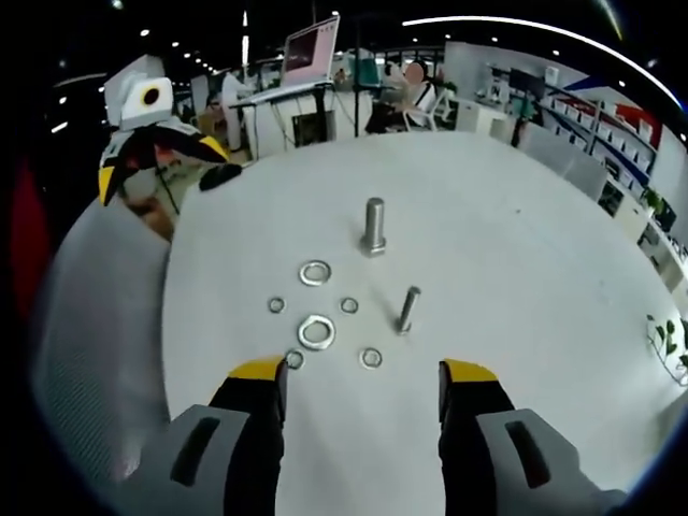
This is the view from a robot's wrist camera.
If you measured straight from the spot at (374, 196) to the spot at (306, 253) with a ruler, what would you get? A rough figure will do. Write numbers in words.
one hundred fifty-nine millimetres
Am I right that the spot at (317, 349) is closer to the camera than the spot at (257, 234), or not? Reply YES or NO.
YES
What depth does the camera see the spot at (204, 346) at? A rough figure will do. Write numbers in words.
one hundred eighty-one millimetres
